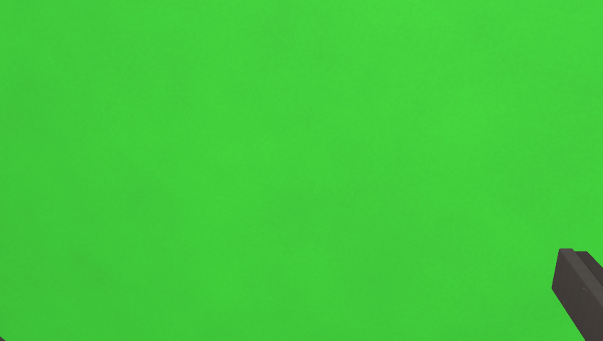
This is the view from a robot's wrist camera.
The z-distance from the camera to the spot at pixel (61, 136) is 158 mm.
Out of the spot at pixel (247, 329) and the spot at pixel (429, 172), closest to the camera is the spot at pixel (429, 172).
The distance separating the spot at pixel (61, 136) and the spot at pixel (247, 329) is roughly 75 mm.
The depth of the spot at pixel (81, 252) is 172 mm.
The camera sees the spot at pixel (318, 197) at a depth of 148 mm.
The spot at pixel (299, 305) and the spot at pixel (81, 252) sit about 66 mm from each other.
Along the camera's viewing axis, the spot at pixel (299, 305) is 162 mm out.
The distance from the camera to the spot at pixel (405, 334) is 157 mm.
